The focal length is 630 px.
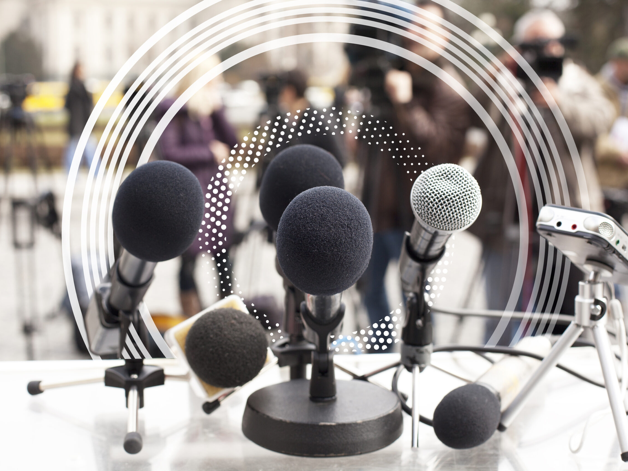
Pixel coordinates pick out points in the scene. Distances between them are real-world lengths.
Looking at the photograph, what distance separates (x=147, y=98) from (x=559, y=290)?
36.7 inches

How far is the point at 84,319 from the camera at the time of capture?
86 centimetres

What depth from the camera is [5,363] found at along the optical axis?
39.8 inches

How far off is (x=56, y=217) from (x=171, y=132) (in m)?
0.82

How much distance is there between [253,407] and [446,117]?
24.5 inches

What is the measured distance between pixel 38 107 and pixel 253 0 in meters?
2.32

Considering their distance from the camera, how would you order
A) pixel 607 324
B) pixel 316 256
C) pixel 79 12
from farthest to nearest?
pixel 79 12 → pixel 607 324 → pixel 316 256

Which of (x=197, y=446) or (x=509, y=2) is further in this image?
(x=509, y=2)

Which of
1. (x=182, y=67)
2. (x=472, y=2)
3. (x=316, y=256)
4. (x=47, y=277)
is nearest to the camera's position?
(x=316, y=256)

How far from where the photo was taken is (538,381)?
0.77 meters

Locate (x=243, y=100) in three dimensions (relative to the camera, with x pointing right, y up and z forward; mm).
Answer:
(-300, 580, 2703)

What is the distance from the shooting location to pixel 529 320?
1.10 metres

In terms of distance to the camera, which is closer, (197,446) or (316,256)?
(316,256)

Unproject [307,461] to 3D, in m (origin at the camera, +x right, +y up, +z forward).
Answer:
(-0.01, -0.26, 0.72)

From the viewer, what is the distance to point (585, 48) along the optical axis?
28.9 ft

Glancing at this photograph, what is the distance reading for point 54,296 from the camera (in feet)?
11.3

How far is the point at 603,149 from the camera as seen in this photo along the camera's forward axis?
9.83 ft

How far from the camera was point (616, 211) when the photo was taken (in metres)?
1.67

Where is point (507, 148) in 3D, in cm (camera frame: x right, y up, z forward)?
(32, 15, 105)

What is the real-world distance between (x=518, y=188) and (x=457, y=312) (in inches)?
8.8

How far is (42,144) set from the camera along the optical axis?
2.49 m

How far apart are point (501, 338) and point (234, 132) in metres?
0.91
